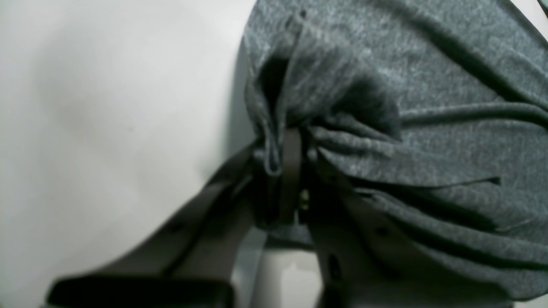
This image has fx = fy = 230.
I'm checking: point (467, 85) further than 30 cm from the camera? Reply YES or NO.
NO

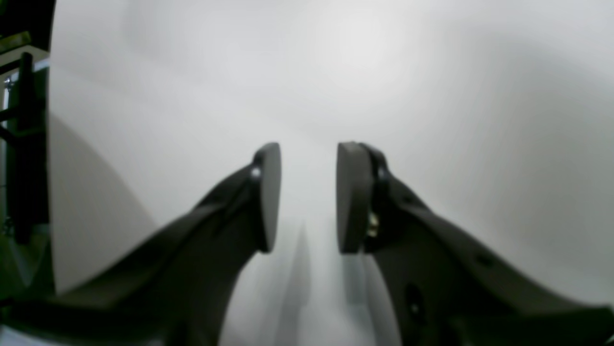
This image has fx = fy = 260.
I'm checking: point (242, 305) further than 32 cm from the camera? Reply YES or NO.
NO

